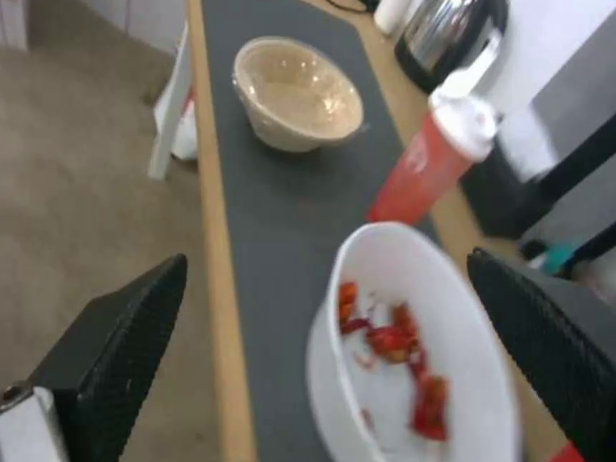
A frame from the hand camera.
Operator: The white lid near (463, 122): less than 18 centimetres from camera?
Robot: no
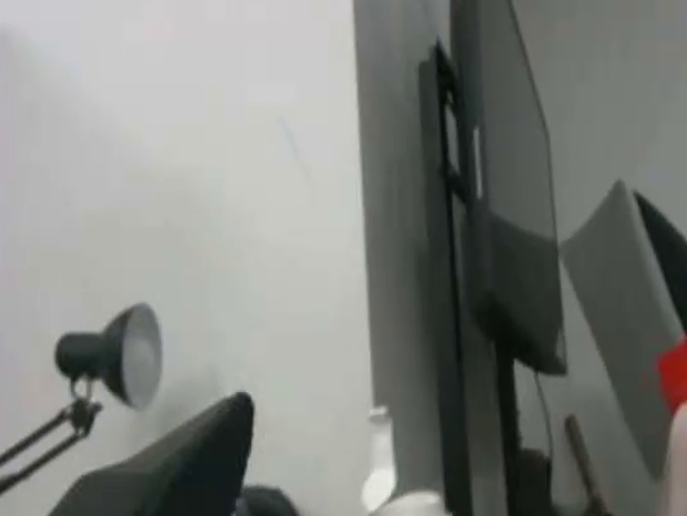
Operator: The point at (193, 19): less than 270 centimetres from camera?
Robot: yes
